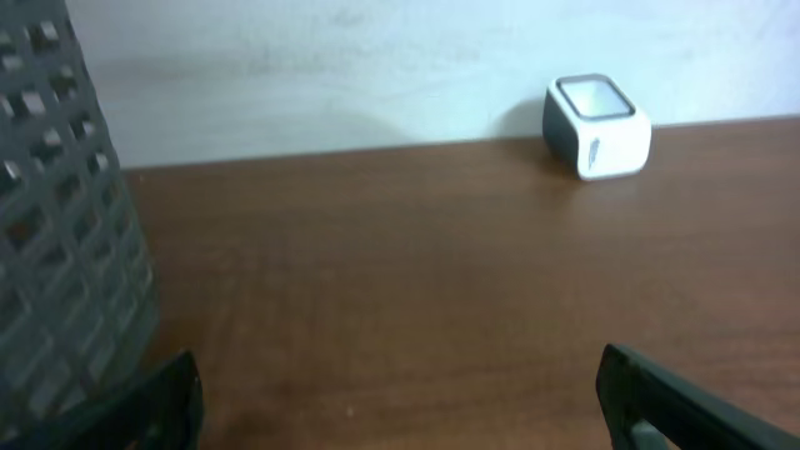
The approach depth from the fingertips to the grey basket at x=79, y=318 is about 10 centimeters.
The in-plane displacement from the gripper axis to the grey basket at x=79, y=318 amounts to 17 centimeters to the left and 7 centimeters down.
